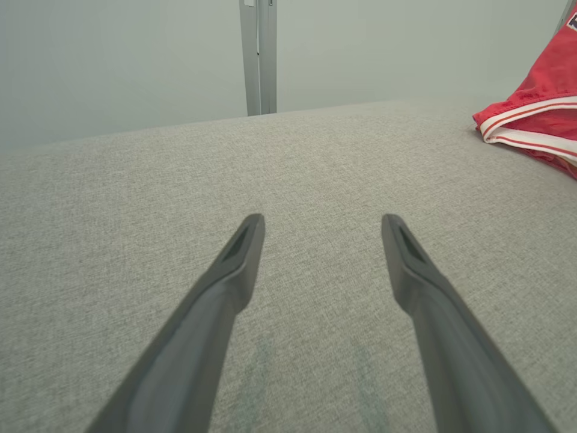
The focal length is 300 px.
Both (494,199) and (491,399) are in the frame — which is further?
(494,199)

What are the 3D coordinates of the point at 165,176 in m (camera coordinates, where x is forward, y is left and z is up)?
(0.246, 0.100, 0.033)

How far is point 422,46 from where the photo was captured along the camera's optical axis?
0.74m

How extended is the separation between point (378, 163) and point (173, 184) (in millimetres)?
180

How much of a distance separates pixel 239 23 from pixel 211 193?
0.49m

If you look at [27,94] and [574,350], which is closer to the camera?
[574,350]

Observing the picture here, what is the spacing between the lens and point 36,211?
209 millimetres

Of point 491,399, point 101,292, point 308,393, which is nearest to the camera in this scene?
point 491,399

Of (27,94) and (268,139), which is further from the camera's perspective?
(27,94)

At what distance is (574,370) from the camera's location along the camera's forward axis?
13.7cm

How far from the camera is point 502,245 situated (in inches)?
7.67

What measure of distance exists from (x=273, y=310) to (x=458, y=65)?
991 millimetres

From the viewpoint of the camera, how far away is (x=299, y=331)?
0.480 ft

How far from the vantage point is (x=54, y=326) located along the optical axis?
14.6cm

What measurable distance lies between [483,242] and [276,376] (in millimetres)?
166

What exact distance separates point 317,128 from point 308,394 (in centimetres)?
27.7

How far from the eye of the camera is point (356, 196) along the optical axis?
0.752ft

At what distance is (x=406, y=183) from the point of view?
245mm

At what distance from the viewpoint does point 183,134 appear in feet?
1.06

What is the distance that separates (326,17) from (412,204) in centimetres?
57.0

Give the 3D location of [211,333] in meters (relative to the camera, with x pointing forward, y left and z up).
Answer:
(0.068, 0.017, -0.027)

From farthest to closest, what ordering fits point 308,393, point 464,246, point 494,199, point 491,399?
point 494,199 > point 464,246 > point 308,393 > point 491,399

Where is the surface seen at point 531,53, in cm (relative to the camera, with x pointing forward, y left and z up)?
(92.0, -85.9, 57.9)
